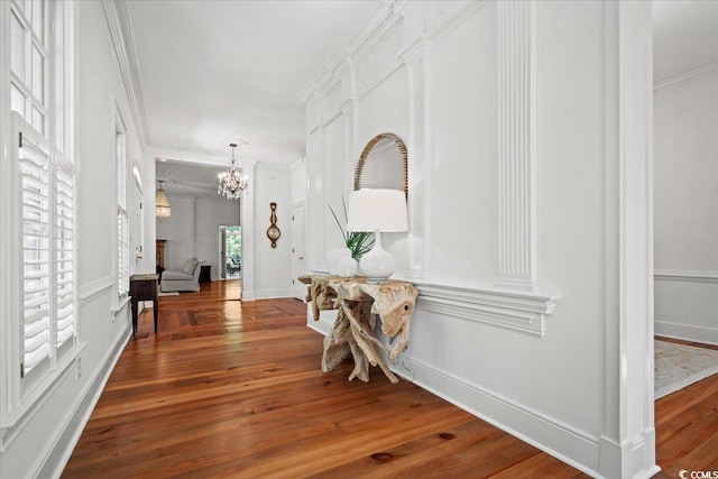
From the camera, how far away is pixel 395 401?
236cm

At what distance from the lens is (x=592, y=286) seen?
1605 millimetres

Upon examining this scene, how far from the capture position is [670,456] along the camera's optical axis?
172 cm

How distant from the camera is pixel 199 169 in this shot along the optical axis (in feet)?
26.9

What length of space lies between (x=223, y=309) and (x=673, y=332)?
19.6 feet

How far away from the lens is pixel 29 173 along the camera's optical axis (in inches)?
52.8

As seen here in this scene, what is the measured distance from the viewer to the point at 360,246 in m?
3.20

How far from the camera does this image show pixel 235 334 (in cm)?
425

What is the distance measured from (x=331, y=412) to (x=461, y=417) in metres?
0.74

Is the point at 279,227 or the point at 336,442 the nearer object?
the point at 336,442

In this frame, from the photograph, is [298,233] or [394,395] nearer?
[394,395]

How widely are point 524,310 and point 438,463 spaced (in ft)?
2.69

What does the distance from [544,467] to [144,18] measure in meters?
3.96

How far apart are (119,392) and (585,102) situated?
10.4 feet

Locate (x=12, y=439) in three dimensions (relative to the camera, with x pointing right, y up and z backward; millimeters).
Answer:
(-1088, -628, -1183)

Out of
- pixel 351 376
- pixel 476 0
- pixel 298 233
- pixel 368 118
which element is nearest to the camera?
pixel 476 0

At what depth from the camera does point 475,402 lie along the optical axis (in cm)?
218

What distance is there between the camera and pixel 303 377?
279 centimetres

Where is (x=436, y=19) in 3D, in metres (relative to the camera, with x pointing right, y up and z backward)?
(0.52, 1.45, -2.49)

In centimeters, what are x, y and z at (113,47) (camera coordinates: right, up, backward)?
(-206, 161, -316)

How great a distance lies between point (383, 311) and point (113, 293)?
7.76ft

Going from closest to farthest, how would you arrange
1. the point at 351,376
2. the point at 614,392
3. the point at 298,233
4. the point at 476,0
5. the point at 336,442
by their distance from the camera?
the point at 614,392 → the point at 336,442 → the point at 476,0 → the point at 351,376 → the point at 298,233

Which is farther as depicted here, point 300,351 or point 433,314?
point 300,351
